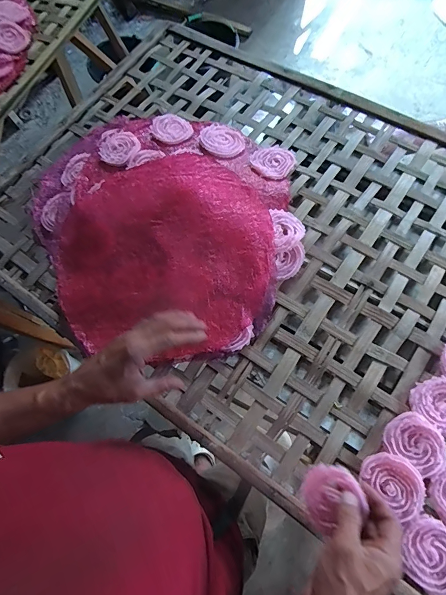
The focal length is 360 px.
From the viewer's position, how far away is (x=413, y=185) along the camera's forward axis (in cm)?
58.1

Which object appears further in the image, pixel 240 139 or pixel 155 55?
pixel 155 55

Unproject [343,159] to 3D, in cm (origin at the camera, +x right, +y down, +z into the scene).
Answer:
(20.6, -23.7, 60.9)

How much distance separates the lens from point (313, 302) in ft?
1.739

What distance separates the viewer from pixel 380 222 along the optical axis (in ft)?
1.828

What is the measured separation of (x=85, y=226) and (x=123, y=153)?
0.514ft

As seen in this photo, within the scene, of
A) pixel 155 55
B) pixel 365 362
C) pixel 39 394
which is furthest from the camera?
pixel 155 55

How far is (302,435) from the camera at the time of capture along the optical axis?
18.60 inches

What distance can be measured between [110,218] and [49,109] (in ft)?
5.881

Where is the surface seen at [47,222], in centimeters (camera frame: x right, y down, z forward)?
(-30.7, -13.2, 62.4)

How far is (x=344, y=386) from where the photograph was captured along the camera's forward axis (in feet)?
1.593

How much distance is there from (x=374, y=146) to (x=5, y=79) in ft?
2.457

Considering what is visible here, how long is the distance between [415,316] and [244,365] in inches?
9.86

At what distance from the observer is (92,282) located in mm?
555

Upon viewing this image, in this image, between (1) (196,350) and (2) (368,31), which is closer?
(1) (196,350)

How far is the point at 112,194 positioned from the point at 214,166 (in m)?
0.174

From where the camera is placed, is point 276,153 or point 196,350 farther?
point 276,153

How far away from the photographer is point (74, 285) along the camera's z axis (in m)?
0.561

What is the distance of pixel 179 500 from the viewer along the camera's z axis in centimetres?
41.8

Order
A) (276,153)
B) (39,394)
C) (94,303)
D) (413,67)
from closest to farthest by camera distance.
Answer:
(39,394) → (94,303) → (276,153) → (413,67)

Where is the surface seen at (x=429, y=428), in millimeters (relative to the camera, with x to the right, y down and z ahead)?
(257, 163, 442)

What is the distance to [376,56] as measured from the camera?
1.732 meters

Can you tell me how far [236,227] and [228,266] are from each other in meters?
0.061
